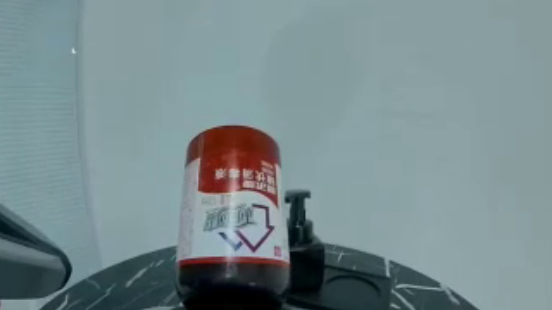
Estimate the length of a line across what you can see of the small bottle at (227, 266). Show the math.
Real span ≈ 4.5 cm
Opposite edges: (178, 266), (288, 266)
Span in pixels = 288 - 178 = 110 px
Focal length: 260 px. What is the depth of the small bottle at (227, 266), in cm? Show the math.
Distance from the camera = focal length * real span / span in pixels = 260 * 4.5 / 110 = 10.6 cm
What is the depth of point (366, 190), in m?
0.66
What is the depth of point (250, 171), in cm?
10.8
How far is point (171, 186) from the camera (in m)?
0.92
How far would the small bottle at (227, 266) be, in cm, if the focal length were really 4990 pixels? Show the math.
Distance from the camera = focal length * real span / span in pixels = 4990 * 4.5 / 110 = 204.1 cm
